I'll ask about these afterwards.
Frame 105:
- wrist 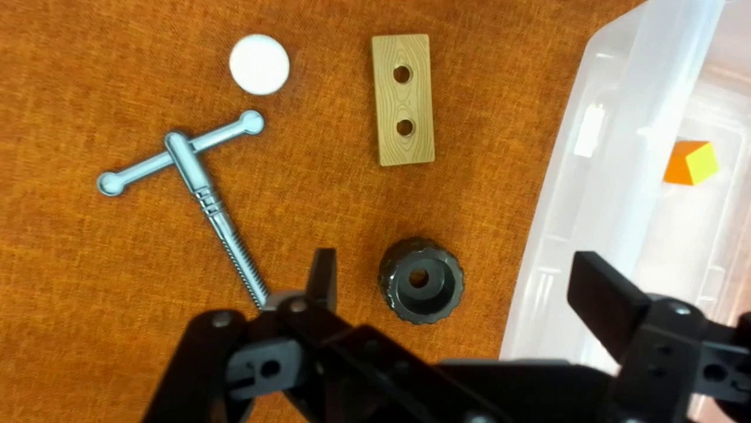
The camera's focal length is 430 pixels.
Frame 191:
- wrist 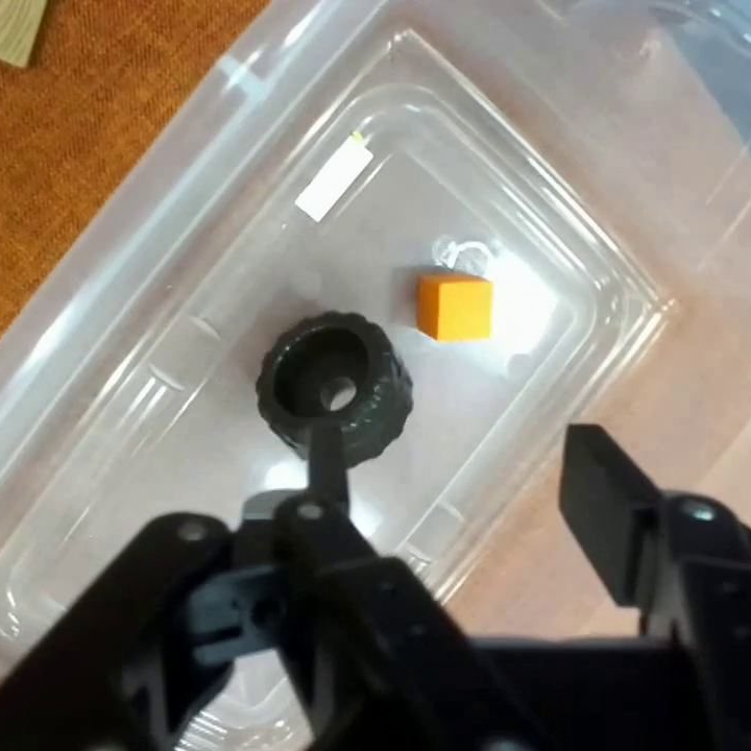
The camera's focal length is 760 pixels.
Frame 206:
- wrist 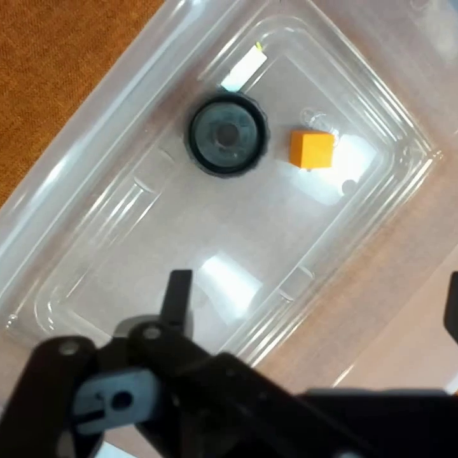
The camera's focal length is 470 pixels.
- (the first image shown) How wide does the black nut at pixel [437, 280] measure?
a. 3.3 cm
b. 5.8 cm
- b
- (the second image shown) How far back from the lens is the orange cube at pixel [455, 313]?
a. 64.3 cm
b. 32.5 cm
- b
